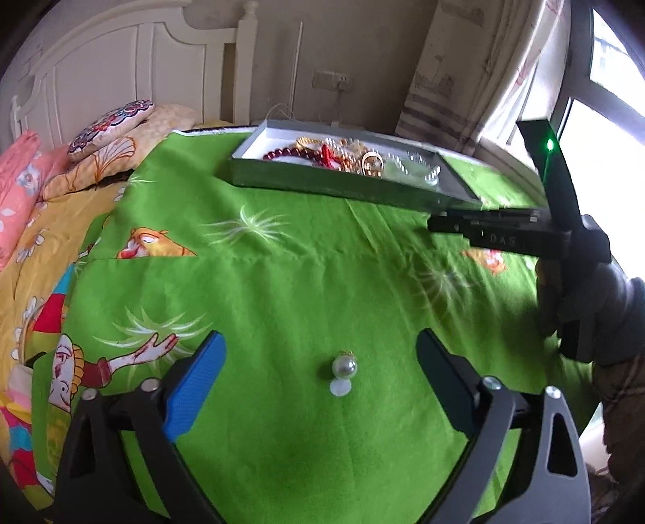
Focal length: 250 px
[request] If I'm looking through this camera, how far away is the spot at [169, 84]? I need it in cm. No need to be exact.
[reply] Looks like 68 cm.
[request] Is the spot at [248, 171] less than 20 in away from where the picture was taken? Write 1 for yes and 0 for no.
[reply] 1
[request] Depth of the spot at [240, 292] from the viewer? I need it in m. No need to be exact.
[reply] About 0.15 m.
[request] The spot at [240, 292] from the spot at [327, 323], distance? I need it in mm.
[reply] Close to 59 mm.
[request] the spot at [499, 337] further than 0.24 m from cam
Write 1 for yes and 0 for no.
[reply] 0
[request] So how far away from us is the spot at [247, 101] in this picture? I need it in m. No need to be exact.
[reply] That's 0.84 m.
